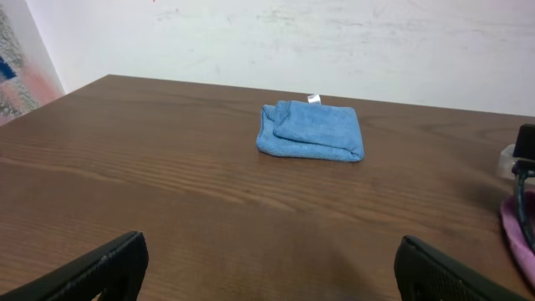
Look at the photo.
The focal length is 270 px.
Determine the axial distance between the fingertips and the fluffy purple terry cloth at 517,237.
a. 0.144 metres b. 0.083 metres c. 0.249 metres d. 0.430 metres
a

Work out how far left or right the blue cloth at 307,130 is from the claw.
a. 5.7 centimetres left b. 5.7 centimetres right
b

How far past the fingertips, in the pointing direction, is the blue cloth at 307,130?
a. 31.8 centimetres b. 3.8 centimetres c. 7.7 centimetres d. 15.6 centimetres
a

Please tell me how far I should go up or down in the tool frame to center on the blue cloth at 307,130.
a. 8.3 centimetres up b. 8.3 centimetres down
b

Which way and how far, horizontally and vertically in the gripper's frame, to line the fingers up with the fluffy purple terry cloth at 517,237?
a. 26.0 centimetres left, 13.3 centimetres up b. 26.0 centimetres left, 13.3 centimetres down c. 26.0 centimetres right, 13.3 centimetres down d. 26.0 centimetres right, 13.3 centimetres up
c

